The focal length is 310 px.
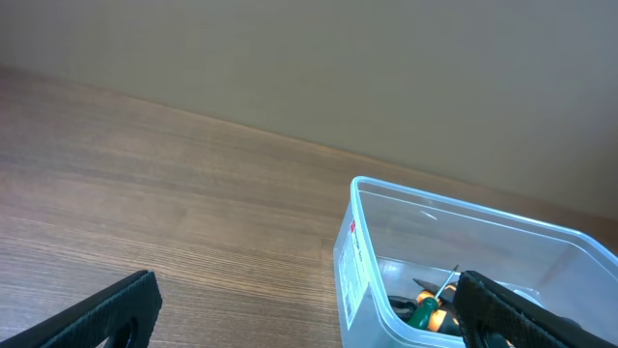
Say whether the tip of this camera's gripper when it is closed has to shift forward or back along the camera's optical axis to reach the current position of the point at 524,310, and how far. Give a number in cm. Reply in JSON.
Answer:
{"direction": "back", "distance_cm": 2.8}

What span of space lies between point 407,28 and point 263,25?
24.6 cm

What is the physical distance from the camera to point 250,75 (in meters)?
0.564

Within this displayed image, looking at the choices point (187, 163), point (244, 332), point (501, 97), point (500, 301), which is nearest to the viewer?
point (500, 301)

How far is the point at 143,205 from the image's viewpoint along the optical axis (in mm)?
344

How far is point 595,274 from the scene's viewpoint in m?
0.350

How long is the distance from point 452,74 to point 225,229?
485mm

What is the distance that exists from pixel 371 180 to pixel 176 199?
0.226 m

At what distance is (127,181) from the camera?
37.1 cm

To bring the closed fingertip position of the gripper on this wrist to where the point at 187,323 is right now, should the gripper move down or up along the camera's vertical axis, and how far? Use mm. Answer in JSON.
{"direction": "down", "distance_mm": 84}

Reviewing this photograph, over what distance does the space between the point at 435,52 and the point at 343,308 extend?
472mm

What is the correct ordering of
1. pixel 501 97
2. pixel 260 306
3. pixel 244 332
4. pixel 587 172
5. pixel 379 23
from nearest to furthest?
pixel 244 332, pixel 260 306, pixel 379 23, pixel 501 97, pixel 587 172

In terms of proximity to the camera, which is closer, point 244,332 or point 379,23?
point 244,332

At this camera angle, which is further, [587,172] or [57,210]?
[587,172]

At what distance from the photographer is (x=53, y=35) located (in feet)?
1.707

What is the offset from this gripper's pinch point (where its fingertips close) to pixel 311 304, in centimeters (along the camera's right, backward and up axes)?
(0.2, -20.1, -8.9)

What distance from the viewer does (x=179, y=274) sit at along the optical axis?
28.4 cm

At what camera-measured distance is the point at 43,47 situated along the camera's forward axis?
0.529 meters

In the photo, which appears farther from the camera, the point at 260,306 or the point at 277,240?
the point at 277,240

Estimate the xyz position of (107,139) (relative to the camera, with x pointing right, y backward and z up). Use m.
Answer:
(-0.281, -0.431, 0.049)

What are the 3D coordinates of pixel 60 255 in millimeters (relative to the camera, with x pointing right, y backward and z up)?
(-213, -265, -69)

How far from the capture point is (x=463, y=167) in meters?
0.671

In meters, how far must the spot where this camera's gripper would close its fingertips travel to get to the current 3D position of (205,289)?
0.216

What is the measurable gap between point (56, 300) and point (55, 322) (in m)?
0.230

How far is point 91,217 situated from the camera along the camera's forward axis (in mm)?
309

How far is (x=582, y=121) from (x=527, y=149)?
11.0 centimetres

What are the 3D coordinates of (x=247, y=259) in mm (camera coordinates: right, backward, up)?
(-64, -322, -87)
